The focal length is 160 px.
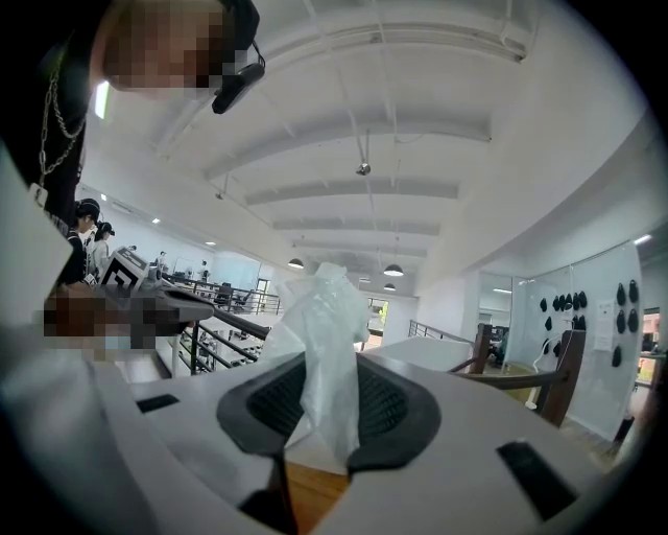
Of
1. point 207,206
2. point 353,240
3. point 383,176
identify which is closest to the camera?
point 383,176

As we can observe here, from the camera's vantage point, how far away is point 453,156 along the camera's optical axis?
1.821 m

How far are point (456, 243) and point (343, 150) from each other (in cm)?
275.3

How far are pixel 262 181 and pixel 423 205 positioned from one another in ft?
12.731

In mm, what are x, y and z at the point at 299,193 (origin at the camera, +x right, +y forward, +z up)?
(-878, 3619, 1886)

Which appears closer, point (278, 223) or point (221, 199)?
point (221, 199)

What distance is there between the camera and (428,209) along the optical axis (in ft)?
10.826

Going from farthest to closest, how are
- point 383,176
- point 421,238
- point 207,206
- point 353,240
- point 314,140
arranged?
point 353,240
point 421,238
point 207,206
point 383,176
point 314,140

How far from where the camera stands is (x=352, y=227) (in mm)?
4655

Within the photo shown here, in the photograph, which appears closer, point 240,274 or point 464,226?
point 464,226

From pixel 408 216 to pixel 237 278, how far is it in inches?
257.78

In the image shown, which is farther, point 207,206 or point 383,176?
point 207,206

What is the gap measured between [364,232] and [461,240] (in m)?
2.909

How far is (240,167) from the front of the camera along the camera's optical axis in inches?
103.80

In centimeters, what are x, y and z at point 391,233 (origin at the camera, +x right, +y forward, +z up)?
(174.0, 456.9, 111.6)

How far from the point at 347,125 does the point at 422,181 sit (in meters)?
1.765

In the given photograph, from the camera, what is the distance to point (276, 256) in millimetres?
5648

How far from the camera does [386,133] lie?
1.668m

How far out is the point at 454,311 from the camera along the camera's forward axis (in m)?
2.881

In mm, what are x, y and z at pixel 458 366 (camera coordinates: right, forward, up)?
(1590, 1526, -1230)

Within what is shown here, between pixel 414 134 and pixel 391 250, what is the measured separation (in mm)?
4134

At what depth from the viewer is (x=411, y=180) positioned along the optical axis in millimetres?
2665

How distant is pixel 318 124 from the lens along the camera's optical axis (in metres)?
1.848
